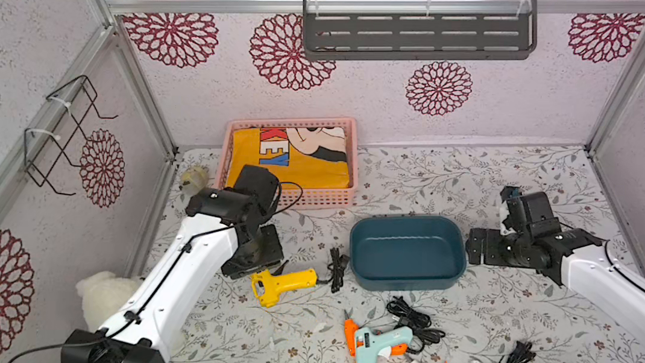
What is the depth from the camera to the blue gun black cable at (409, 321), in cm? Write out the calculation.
True size ≈ 11.6 cm
Edge pixels: (390, 298), (428, 344)
Size in the image = √((428 − 390)² + (344 − 298)²) = 60 px
Focal length ≈ 450 px
Distance from the camera = focal length × true size ÷ size in the image = 450 × 11.6 ÷ 60 = 87.0 cm
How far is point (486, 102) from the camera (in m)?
1.192
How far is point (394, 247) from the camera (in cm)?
103.3
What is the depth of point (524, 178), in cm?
118.6
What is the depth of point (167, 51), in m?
1.057
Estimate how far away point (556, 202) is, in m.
1.128
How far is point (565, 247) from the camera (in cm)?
62.4
